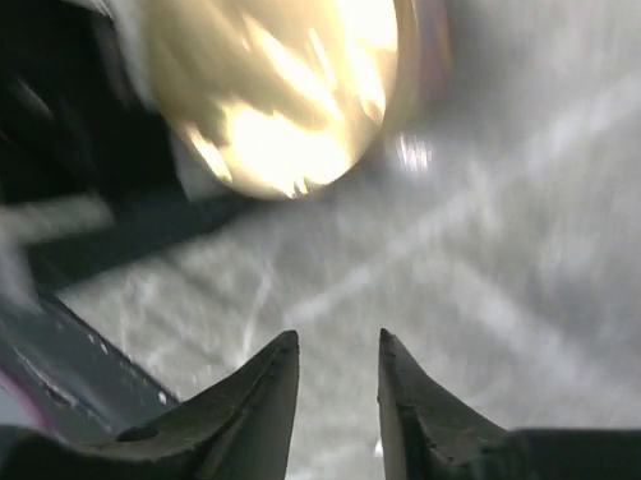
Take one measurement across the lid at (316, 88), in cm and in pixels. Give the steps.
Real size ≈ 8.0 cm
Edge pixels: (150, 88), (416, 88)
Size in pixels = 416 - 150 = 266 px
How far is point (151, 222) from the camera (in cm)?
15.6
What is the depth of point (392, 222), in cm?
21.0
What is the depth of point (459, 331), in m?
0.22
